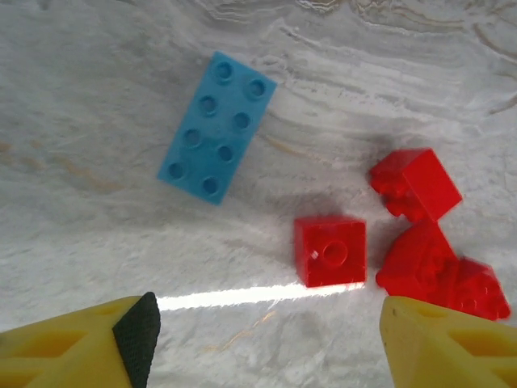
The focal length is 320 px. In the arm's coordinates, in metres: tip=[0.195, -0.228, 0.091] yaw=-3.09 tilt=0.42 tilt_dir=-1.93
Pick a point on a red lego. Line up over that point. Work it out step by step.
Red lego: at (417, 189)
Where the gripper would land: (241, 251)
Gap right in the picture ~ 0.079 m
Gap up in the picture ~ 0.034 m
Picture right, in the arm's axes = (cos(yaw), sin(yaw)) = (cos(-3.09), sin(-3.09)) = (-0.999, -0.052)
Picture up, in the arm's axes = (-sin(yaw), cos(yaw)) = (0.052, -0.999)
Move = gap right * picture right + gap up * picture up = 0.079 * (-0.999, -0.052) + 0.034 * (0.052, -0.999) = (-0.077, -0.038) m
Goal = tip + move = (0.195, -0.228) + (-0.077, -0.038) = (0.118, -0.266) m
Distance to move = sqrt((-0.077)**2 + (-0.038)**2) = 0.086 m
Already lined up (within 0.02 m)? 0.086 >= 0.02, so no
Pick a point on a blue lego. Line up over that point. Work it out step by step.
Blue lego: at (229, 104)
Where the gripper would land: (241, 251)
Gap right in the picture ~ -0.007 m
Gap up in the picture ~ 0.072 m
Picture right, in the arm's axes = (cos(yaw), sin(yaw)) = (cos(-3.09), sin(-3.09)) = (-0.999, -0.052)
Picture up, in the arm's axes = (-sin(yaw), cos(yaw)) = (0.052, -0.999)
Move = gap right * picture right + gap up * picture up = -0.007 * (-0.999, -0.052) + 0.072 * (0.052, -0.999) = (0.011, -0.072) m
Goal = tip + move = (0.195, -0.228) + (0.011, -0.072) = (0.206, -0.300) m
Distance to move = sqrt(0.011**2 + (-0.072)**2) = 0.073 m
Already lined up (within 0.02 m)? 0.073 >= 0.02, so no
